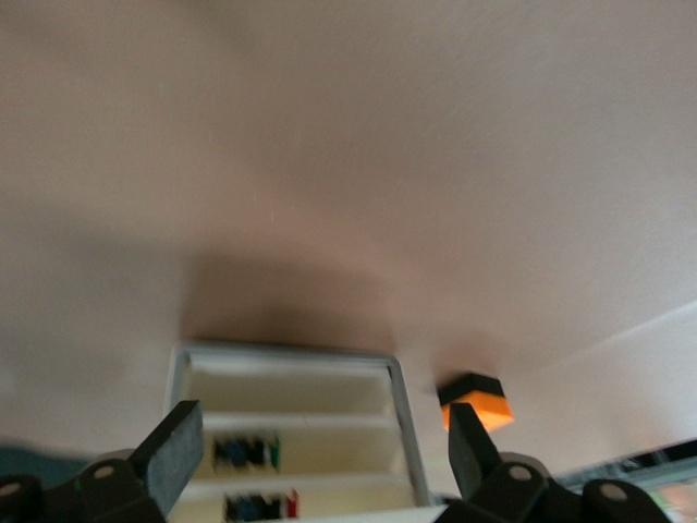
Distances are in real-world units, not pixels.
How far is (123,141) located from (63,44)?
6.5 cm

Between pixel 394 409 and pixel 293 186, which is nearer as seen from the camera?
pixel 293 186

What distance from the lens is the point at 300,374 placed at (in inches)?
21.05

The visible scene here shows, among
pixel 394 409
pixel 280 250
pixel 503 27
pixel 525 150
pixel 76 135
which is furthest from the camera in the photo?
pixel 394 409

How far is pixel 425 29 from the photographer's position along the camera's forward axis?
254 millimetres

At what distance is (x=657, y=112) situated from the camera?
315mm

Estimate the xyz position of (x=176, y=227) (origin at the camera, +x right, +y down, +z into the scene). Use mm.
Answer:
(-148, -33, 357)

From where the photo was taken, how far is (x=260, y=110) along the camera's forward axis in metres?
0.283

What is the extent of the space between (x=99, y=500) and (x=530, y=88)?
319mm

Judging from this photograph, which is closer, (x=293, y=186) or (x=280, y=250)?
(x=293, y=186)

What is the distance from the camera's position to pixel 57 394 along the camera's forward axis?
56.3cm

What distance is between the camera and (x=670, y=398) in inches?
32.52

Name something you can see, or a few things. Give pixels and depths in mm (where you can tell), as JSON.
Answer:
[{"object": "cabinet", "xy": [290, 436], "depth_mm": 507}, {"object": "orange box", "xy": [477, 399]}]

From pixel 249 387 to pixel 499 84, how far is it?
16.99 inches

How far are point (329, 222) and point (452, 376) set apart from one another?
0.384m

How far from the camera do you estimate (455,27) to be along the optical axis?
0.835 feet

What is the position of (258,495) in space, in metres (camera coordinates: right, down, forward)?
(-0.100, 0.246, 0.450)

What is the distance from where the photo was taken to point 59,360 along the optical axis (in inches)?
19.59
